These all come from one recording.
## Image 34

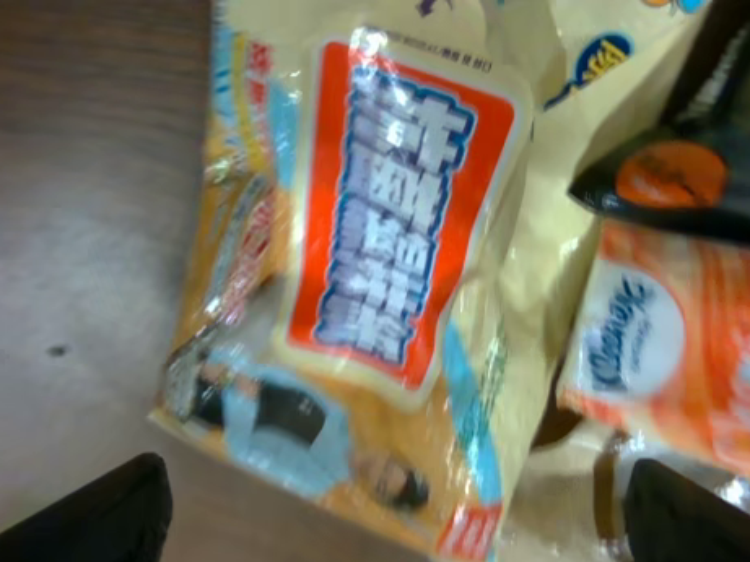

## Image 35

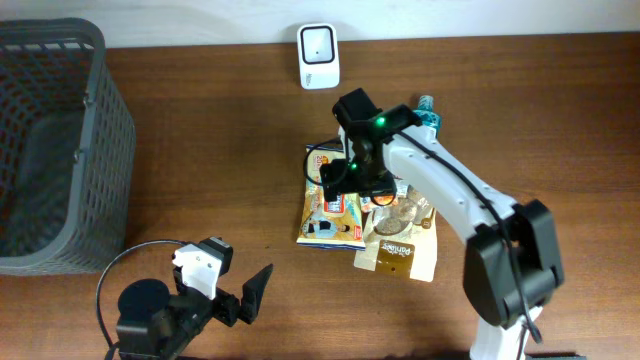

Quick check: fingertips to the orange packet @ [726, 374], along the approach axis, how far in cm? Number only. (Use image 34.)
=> 2.7
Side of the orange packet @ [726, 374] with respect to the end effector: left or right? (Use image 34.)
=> right
